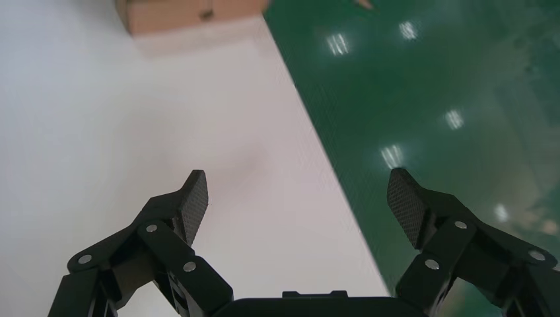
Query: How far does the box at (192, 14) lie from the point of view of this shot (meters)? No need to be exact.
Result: 0.32
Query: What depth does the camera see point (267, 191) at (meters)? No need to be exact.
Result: 0.35
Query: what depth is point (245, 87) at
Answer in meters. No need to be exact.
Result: 0.36
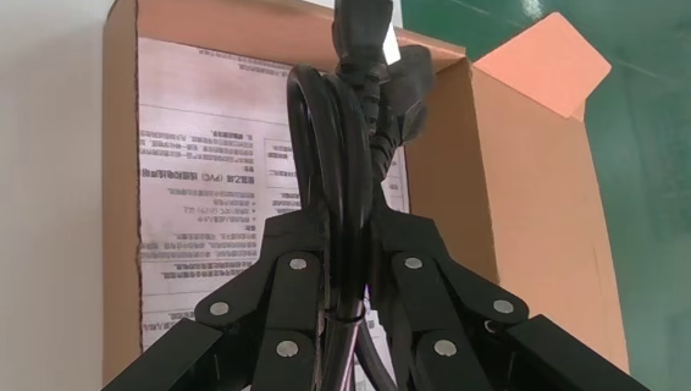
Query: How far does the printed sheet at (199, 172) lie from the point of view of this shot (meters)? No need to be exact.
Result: 0.24
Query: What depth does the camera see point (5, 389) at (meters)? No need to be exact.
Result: 0.18
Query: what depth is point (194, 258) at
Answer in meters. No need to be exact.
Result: 0.23
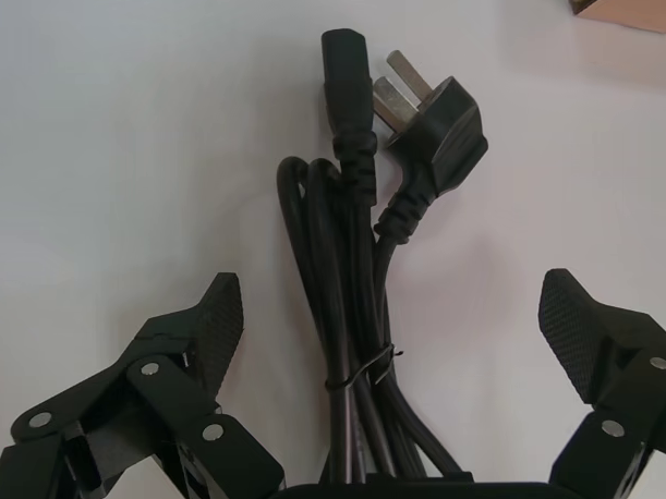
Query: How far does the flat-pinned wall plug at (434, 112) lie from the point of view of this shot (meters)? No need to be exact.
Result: 0.16
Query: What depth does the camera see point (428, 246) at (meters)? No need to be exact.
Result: 0.18
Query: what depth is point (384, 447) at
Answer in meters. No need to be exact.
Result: 0.15
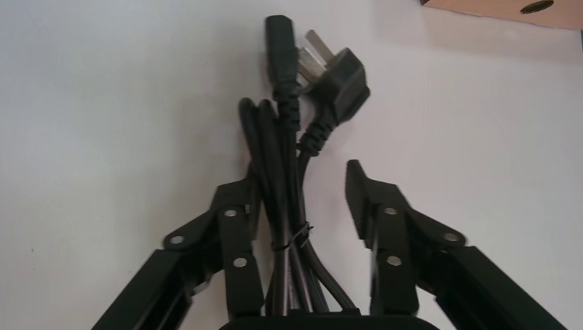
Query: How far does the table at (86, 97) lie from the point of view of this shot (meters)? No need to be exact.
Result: 0.14
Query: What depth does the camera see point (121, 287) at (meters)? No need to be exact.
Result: 0.14
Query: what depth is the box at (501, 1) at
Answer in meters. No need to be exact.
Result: 0.22
